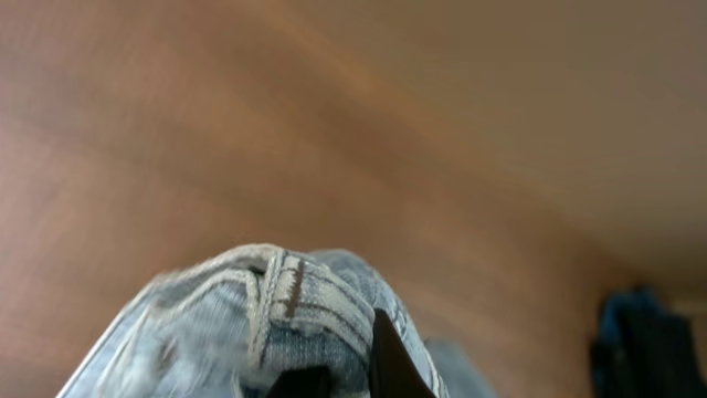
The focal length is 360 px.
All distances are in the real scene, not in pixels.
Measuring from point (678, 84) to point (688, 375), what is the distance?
46.3 cm

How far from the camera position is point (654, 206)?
0.560 meters

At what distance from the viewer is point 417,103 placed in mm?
483

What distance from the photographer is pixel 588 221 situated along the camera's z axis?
641mm

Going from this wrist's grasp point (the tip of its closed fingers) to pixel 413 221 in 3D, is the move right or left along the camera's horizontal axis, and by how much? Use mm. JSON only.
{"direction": "right", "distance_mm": 69}

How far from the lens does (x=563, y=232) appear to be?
0.620 metres

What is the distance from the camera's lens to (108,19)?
288 mm

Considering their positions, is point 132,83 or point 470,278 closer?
point 132,83

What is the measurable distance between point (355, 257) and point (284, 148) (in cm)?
12.6

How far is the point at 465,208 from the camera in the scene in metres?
0.480

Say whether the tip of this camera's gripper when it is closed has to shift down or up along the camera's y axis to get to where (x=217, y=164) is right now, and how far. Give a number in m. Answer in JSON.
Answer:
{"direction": "up", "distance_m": 0.064}

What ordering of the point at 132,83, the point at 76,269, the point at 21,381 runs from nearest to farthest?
the point at 21,381 → the point at 76,269 → the point at 132,83

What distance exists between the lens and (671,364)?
1.819 feet

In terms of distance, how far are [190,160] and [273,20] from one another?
193 millimetres

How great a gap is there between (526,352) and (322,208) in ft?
1.114

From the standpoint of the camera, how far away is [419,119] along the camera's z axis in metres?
0.479

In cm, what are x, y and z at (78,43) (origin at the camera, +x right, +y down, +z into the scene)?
(-21.0, -11.9, 27.0)

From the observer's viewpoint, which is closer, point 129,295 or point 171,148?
point 129,295

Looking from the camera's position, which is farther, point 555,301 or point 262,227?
point 555,301

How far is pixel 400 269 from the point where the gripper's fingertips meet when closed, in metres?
0.297

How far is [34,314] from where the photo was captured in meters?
0.213

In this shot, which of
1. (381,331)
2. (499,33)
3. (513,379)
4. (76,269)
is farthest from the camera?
(513,379)

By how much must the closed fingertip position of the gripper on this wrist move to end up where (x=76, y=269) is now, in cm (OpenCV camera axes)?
(-18.0, 1.1, 13.5)

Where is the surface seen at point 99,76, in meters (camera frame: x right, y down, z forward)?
(-0.195, -0.095, 0.272)

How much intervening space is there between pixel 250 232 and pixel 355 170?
13.7cm

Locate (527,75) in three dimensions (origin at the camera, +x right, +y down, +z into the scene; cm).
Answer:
(19.7, -14.2, 40.8)

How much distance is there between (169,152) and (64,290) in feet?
0.389
